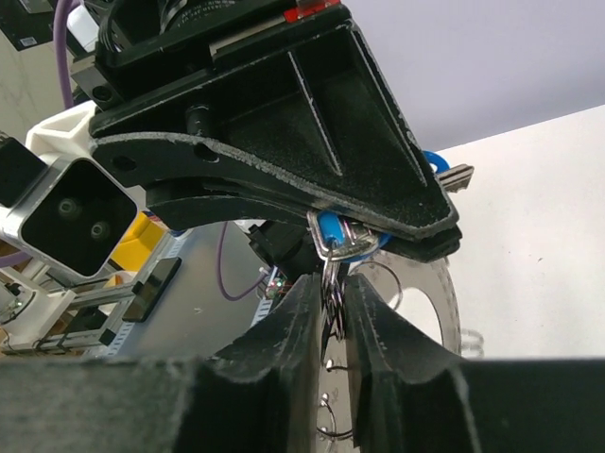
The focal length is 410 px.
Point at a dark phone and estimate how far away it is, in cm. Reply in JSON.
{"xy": [150, 290], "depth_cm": 89.0}
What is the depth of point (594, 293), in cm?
43.6
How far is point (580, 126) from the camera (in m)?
0.626
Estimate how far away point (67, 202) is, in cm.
16.9
